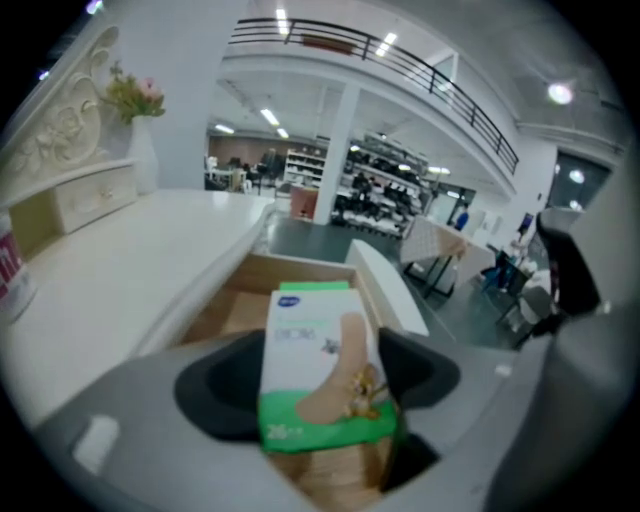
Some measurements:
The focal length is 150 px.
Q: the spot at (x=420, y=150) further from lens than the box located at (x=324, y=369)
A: yep
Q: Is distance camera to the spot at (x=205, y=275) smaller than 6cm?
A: nope
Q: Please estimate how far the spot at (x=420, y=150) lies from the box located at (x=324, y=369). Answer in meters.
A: 4.97m
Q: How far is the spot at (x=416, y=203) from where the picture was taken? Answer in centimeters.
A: 260cm
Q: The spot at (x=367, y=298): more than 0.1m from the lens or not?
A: yep
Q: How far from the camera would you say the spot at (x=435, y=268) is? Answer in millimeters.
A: 2054mm
